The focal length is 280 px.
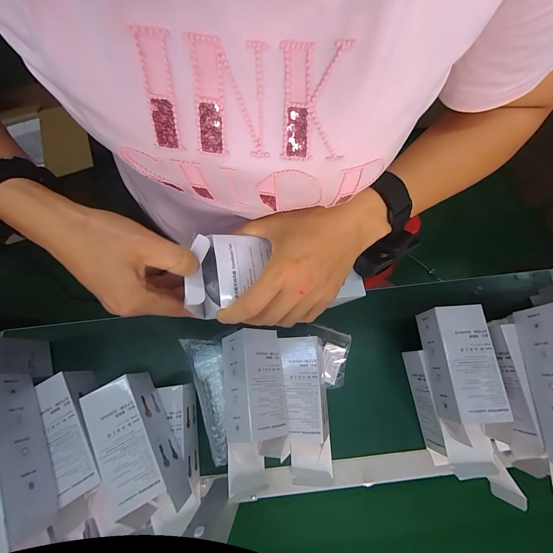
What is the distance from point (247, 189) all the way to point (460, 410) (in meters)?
0.41

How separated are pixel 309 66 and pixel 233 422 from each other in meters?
0.43

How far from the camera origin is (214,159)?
0.17 m

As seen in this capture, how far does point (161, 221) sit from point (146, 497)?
347 millimetres

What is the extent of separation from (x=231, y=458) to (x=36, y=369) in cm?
38.6

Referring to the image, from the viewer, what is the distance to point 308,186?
18.7cm

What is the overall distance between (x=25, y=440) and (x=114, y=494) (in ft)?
0.42

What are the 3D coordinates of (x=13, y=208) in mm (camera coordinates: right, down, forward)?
(-190, -49, 201)

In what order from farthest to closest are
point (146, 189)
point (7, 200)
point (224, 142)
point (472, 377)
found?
point (472, 377) > point (146, 189) > point (7, 200) > point (224, 142)

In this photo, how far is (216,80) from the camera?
0.14 m

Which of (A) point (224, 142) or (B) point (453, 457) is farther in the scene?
(B) point (453, 457)

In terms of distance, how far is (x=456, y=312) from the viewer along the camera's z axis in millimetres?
422

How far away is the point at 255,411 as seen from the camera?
1.312 ft

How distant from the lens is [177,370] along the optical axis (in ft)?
1.83

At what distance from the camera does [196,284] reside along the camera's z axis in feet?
0.79

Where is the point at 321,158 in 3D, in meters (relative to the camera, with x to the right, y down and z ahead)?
(0.027, -0.071, 0.168)

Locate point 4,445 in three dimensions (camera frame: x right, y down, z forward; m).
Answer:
(-0.311, 0.193, 0.318)

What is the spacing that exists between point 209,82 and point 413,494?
0.81m

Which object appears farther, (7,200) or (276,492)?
(276,492)

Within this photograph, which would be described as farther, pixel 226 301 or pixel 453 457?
pixel 453 457

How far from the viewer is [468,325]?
1.369ft

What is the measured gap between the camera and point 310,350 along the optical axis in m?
0.47

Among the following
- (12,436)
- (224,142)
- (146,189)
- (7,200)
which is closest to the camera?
(224,142)
